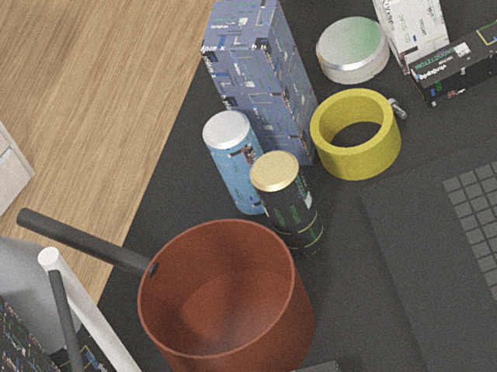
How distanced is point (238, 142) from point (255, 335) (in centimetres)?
20.8

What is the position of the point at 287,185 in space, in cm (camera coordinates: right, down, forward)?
(4.1, 0.0, 147.1)

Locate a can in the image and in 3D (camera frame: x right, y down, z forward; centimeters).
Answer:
(352, 50), at (12.4, -16.1, 168.7)

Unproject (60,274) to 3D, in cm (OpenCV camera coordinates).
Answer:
(-15.3, 7.2, 115.5)

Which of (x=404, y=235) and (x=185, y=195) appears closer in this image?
(x=404, y=235)

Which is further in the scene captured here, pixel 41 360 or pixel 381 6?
pixel 381 6

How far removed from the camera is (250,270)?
1.577m

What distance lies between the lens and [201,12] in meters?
3.017

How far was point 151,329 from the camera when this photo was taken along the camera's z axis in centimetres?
148.3

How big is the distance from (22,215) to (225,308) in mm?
245

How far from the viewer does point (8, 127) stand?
297.5 cm

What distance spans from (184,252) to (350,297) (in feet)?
0.609

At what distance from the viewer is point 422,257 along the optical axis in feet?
4.965

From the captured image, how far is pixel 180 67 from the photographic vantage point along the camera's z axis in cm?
293.7

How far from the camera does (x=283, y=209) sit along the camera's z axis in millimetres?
1498

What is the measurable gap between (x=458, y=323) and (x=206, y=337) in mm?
276

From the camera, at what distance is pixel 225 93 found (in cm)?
156.7

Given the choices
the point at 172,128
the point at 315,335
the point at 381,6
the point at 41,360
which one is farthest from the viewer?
the point at 172,128
